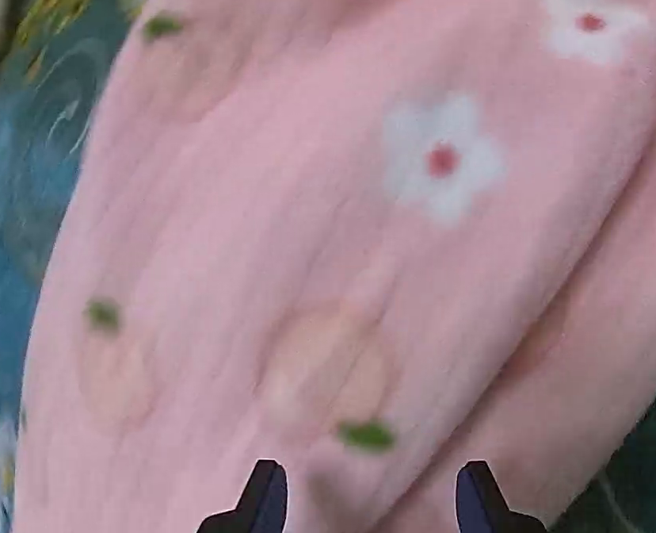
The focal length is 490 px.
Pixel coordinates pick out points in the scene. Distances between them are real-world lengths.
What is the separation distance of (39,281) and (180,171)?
0.599 ft

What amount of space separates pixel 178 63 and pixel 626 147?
0.474 ft

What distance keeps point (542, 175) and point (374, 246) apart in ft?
0.161

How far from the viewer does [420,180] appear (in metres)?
0.129

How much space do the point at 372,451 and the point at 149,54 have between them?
156mm

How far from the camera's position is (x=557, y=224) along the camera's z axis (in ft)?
0.372

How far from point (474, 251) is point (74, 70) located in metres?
0.277

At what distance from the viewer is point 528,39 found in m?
0.116

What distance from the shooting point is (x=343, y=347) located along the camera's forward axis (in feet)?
0.446

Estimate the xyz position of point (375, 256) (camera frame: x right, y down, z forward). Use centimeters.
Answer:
(1.3, -0.3, 13.4)

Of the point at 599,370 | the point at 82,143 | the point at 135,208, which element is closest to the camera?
the point at 599,370

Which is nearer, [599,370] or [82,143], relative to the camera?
[599,370]

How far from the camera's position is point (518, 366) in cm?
12.3

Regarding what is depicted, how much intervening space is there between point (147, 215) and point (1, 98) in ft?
0.908

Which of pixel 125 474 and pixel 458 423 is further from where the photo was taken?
pixel 125 474

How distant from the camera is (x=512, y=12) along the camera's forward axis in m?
0.117

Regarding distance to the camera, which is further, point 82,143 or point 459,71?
point 82,143

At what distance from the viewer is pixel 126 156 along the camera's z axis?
170 mm

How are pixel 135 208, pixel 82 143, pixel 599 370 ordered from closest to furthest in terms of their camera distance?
pixel 599 370
pixel 135 208
pixel 82 143

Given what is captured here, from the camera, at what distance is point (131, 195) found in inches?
6.72

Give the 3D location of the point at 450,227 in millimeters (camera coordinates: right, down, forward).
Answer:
(32, -11, 126)

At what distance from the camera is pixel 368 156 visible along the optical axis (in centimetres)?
13.2

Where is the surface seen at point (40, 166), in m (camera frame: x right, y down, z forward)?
(-0.191, -0.073, 0.279)
